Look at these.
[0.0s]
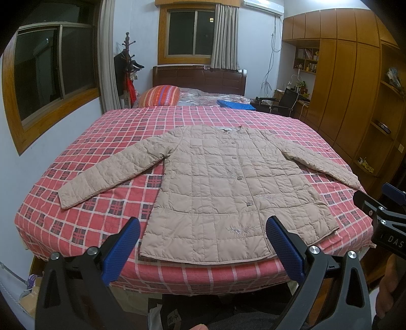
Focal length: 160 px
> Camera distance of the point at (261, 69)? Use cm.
244.8 cm
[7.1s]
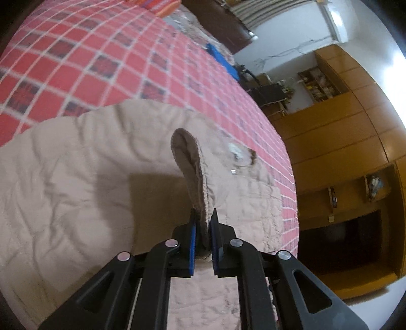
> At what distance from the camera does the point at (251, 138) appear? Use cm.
45.0 cm
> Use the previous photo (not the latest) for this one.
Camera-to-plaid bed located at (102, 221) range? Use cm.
30.9 cm
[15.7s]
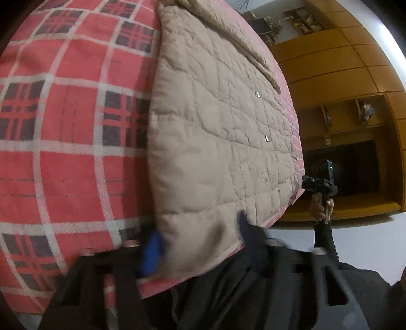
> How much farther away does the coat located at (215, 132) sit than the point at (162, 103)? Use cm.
4.2 cm
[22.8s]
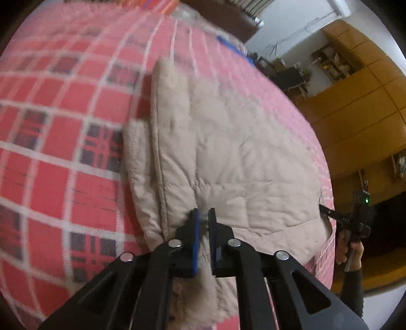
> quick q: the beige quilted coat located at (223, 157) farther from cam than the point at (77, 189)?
yes
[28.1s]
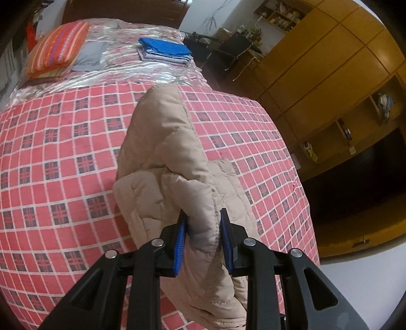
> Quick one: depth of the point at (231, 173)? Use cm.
43.5 cm
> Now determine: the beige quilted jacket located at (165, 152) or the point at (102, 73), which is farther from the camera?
the point at (102, 73)
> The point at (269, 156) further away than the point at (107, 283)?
yes
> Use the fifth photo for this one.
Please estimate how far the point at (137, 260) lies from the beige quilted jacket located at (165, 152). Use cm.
7.5 cm
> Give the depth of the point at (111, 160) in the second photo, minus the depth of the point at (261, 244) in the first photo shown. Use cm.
-14.2 cm
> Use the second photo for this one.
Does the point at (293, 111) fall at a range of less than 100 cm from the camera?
no
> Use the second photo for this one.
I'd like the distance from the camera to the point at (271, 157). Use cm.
56.0 cm
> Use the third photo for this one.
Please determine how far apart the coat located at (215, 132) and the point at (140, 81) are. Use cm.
8.6 cm
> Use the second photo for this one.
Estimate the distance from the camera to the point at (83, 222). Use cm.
9.2 cm
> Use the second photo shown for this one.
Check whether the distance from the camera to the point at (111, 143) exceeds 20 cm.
no
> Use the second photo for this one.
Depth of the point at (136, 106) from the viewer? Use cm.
16.7 cm
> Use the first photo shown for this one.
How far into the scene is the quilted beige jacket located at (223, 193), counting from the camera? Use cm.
38.4 cm
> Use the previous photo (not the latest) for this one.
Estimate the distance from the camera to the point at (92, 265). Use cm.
8.1 cm
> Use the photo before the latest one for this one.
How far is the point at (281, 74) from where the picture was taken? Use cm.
184.0 cm
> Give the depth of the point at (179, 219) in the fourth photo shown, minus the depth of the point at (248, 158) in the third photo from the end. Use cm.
-8.2 cm
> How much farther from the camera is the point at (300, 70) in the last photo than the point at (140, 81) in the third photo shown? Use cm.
99.3 cm
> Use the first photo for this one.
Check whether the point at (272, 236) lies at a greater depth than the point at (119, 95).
no
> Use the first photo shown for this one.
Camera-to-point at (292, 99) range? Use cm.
206.1 cm
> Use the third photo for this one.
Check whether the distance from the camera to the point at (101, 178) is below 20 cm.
yes
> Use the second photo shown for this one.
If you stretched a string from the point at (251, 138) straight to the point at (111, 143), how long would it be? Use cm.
40.4 cm
